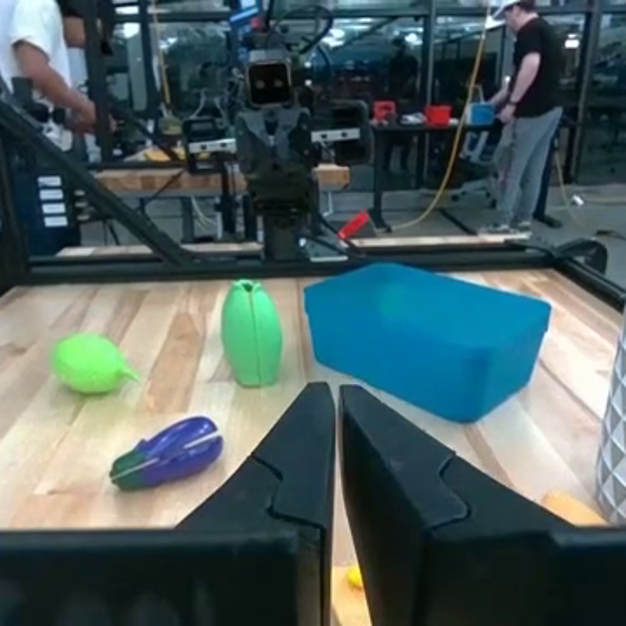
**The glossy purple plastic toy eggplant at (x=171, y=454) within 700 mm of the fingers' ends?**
yes

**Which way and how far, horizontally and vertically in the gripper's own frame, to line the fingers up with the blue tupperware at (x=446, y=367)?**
right: 102 mm, then down: 130 mm

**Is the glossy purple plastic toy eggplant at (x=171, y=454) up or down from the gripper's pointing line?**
down

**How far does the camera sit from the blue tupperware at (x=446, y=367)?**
422 mm

